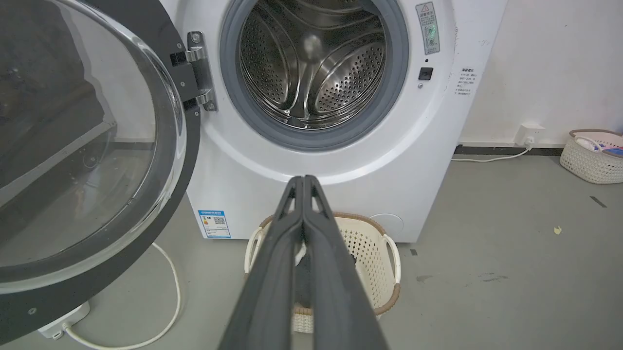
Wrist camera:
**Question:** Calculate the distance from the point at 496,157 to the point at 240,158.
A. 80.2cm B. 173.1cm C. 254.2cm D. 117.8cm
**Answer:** D. 117.8cm

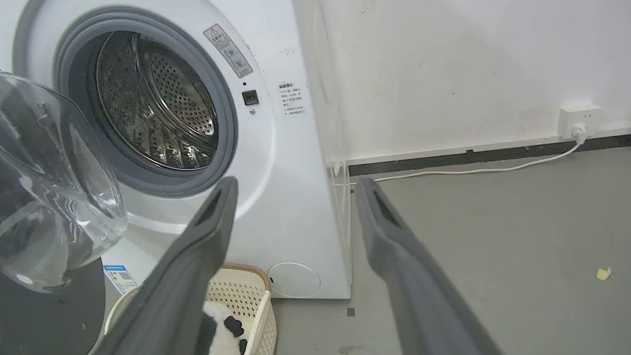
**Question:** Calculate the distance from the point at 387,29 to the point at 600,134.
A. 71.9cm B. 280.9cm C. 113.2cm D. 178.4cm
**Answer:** A. 71.9cm

